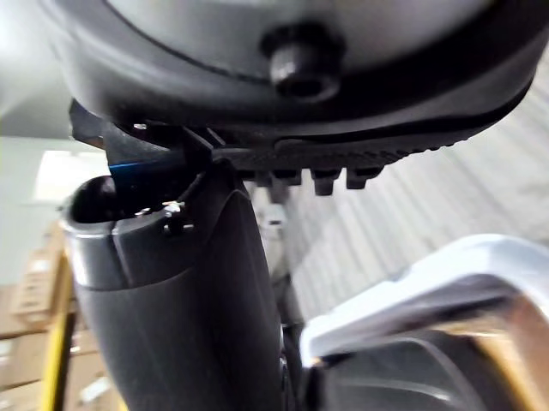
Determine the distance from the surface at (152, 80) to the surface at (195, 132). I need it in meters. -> approx 0.015 meters
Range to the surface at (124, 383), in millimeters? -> Roughly 67 millimeters from the viewpoint.
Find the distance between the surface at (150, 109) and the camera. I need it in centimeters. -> That's 5.5 centimeters.
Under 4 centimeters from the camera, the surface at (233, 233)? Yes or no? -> No
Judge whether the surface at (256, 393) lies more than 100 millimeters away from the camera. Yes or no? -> No
